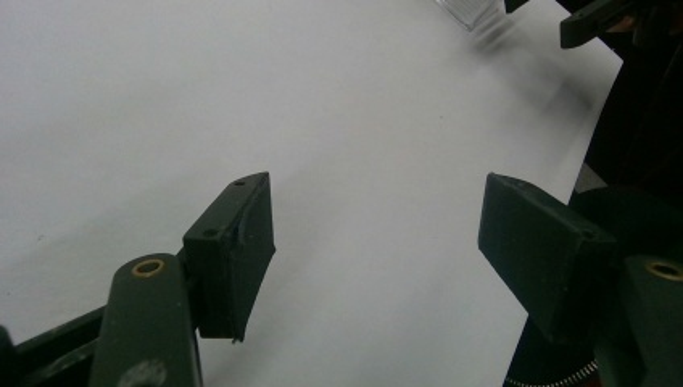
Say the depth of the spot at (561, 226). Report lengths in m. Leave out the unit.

0.073

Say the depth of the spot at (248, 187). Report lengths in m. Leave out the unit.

0.095

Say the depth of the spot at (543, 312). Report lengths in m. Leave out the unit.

0.078

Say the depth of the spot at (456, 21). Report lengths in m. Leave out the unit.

0.323

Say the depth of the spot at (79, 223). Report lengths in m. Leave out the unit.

0.132

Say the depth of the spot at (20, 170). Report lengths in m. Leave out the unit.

0.133

